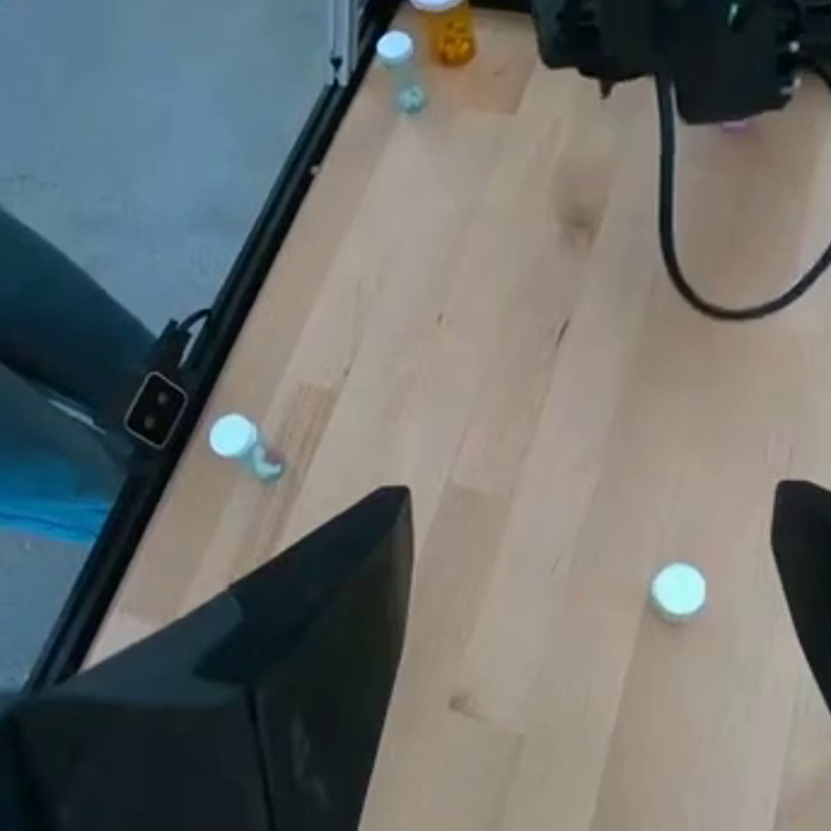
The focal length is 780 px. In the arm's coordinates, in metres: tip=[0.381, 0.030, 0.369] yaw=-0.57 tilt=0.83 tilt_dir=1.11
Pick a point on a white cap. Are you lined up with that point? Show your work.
White cap: at (680, 590)
Going straight down, the gripper lands at: (629, 715)
Offset right in the picture ≈ 0.030 m
Offset up in the picture ≈ 0.056 m
Picture right, in the arm's axes = (cos(yaw), sin(yaw)) = (cos(-0.57), sin(-0.57)) = (0.842, -0.540)
Picture up, in the arm's axes = (-sin(yaw), cos(yaw)) = (0.540, 0.842)
Move = offset right × picture right + offset up × picture up = 0.030 × (0.842, -0.540) + 0.056 × (0.540, 0.842) = (0.056, 0.031) m
Target = tip + move = (0.381, 0.030) + (0.056, 0.031) = (0.437, 0.061) m
Length of the move = √(0.056² + 0.031²) = 0.064 m
Lined up (within 0.02 m)? 0.064 ≥ 0.02, so no
